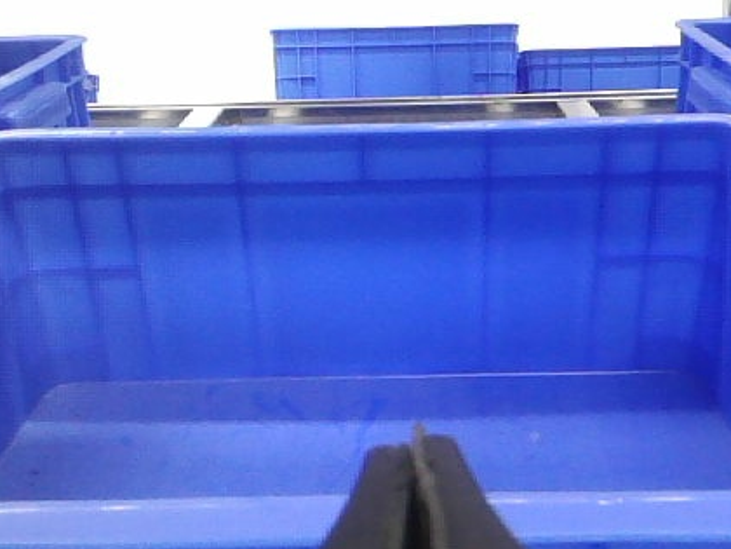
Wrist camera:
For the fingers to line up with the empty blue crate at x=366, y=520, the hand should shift 6 millimetres left.
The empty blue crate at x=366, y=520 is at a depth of 91 millimetres.
